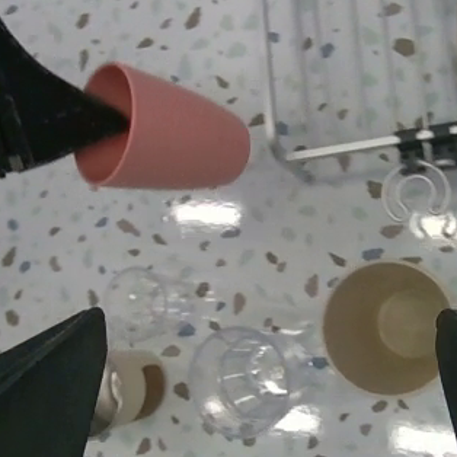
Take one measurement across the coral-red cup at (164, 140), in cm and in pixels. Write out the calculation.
Real size ≈ 6.7 cm
Endpoints: (157, 188), (173, 85)
Apparent size = √((173 - 157)² + (188 - 85)²) = 104 px
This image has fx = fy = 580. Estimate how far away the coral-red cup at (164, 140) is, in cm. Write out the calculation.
Distance = focal length × real size / apparent size = 580 × 6.7 / 104 = 37.4 cm
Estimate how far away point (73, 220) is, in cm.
60.7
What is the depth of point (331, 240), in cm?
50.6
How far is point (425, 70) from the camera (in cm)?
49.1
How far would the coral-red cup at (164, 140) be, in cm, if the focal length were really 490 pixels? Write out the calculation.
Distance = focal length × real size / apparent size = 490 × 6.7 / 104 = 31.6 cm
